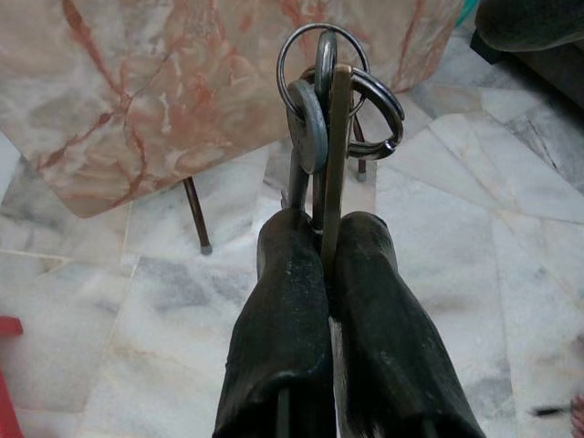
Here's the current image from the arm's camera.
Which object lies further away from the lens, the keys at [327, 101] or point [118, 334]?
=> point [118, 334]
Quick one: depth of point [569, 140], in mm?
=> 1160mm
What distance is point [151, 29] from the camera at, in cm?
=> 46.1cm
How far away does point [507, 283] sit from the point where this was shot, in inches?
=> 35.1in
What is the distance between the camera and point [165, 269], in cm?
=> 84.2cm
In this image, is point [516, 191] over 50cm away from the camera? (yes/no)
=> yes
